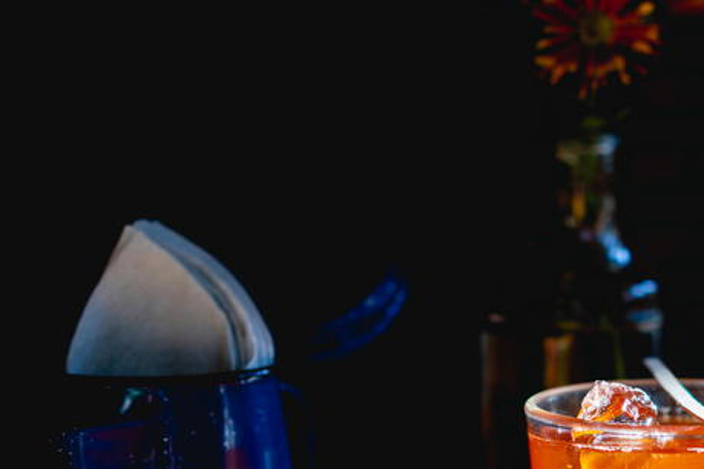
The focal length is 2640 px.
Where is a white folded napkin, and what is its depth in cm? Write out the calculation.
Position in the image: (166, 313)
Opposite edges: (85, 305), (267, 327)
Size in pixels = sqrt((267 - 85)**2 + (327 - 305)**2) = 183 px
Real size ~ 5.7 cm
Distance = focal length * real size / size in pixels = 2640 * 5.7 / 183 = 82.2 cm
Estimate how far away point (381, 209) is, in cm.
111.8
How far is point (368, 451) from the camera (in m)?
1.116
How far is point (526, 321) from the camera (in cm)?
94.6
